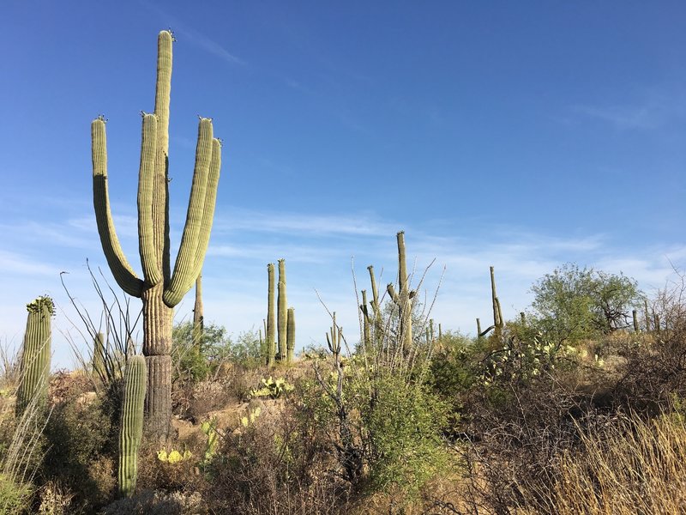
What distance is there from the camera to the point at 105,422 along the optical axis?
895 centimetres

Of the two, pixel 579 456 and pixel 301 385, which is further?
pixel 301 385

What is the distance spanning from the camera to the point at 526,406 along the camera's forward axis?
7.01 m

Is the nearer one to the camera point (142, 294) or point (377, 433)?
point (377, 433)

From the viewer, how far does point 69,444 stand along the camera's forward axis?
832 centimetres

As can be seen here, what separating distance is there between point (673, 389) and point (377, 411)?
470 centimetres

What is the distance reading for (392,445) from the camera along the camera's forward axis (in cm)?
610

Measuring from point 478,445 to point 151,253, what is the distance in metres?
6.35

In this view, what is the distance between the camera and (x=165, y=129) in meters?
10.7

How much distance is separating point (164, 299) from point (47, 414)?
8.13 feet

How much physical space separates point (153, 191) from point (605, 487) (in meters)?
8.49

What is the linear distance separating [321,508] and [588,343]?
13.2 metres

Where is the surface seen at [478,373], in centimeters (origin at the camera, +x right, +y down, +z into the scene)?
(262, 224, 1059)

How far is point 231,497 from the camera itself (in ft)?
19.8

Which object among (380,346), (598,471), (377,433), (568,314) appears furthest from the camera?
(568,314)

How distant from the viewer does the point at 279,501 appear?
18.2 feet

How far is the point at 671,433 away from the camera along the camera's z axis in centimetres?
544

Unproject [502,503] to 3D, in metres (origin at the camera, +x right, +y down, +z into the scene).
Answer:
(1.34, 2.06, 4.61)

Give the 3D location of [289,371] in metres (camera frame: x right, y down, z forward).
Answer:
(-1.37, 2.90, 14.05)

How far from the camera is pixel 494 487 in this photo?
467 cm

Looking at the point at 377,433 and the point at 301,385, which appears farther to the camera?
the point at 301,385

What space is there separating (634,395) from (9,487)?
8.85m

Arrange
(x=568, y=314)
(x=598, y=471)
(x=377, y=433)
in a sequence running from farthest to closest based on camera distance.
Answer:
1. (x=568, y=314)
2. (x=377, y=433)
3. (x=598, y=471)
